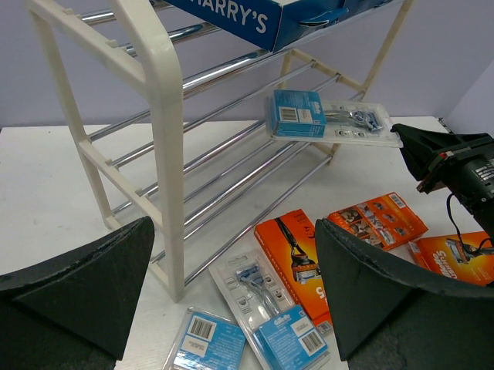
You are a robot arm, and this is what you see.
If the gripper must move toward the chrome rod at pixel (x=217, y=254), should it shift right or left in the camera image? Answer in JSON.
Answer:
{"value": "left"}
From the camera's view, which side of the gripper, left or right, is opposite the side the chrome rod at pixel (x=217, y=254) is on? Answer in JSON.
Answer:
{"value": "right"}
